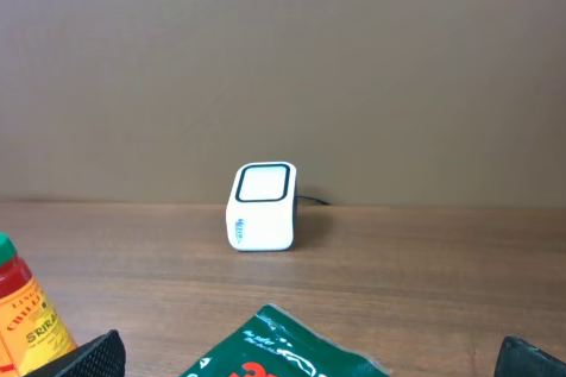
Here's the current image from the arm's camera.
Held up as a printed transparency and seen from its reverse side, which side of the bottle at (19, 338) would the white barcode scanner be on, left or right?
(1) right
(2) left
2
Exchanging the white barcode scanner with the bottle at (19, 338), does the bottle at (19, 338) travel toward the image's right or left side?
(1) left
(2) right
2
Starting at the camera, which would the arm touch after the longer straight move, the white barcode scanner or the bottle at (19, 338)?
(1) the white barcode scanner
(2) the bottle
1
